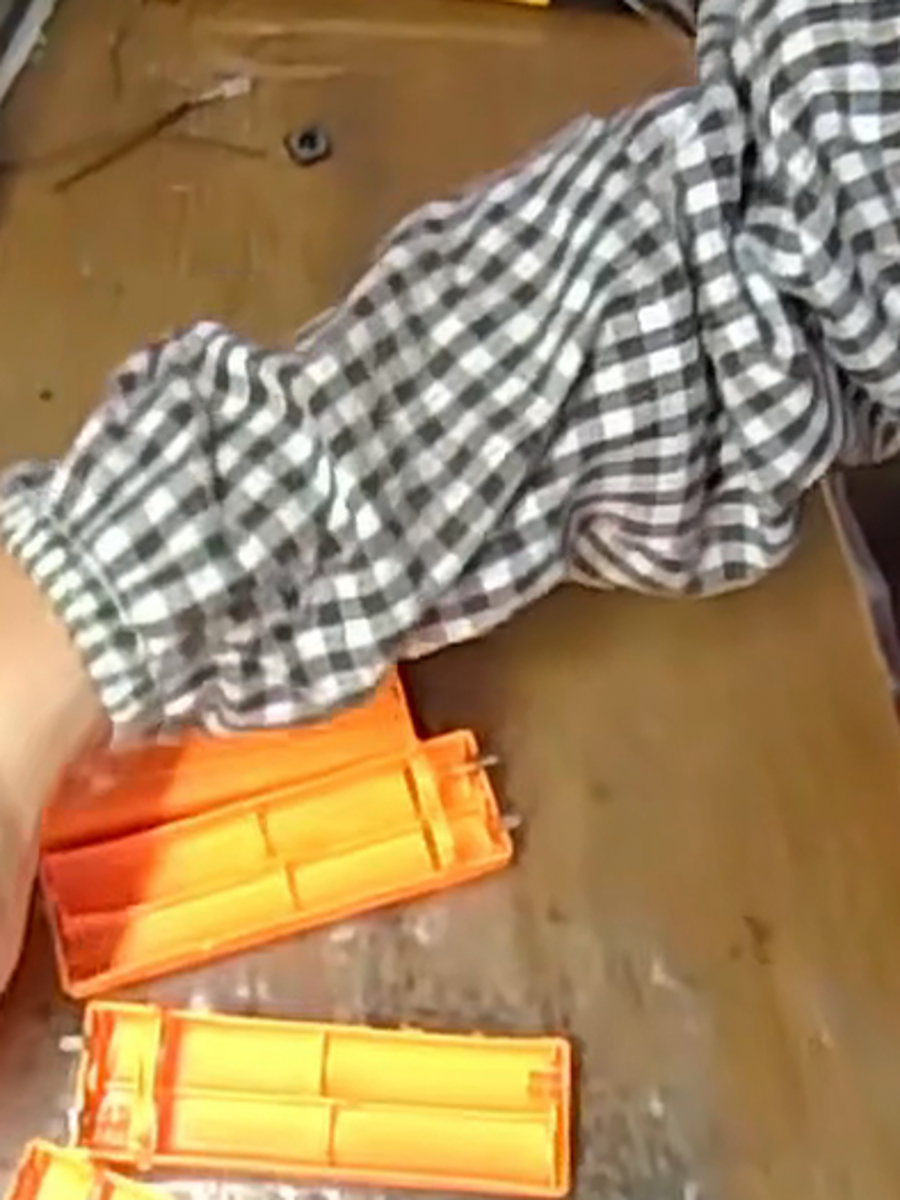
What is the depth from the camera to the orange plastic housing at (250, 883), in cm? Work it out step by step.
Edges: (54, 945), (502, 803)
Actual size across the line of sight ≈ 11.5 cm
Apparent size = √((502 − 54)² + (945 − 803)²) = 470 px
Focal length ≈ 1690 px
Depth = focal length × actual size / apparent size = 1690 × 11.5 / 470 = 41.4 cm
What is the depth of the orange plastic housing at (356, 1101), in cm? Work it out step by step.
Edges: (77, 1085), (575, 1125)
Actual size across the line of sight ≈ 11.4 cm
Apparent size = √((575 − 77)² + (1125 − 1085)²) = 500 px
Depth = focal length × actual size / apparent size = 1690 × 11.4 / 500 = 38.5 cm
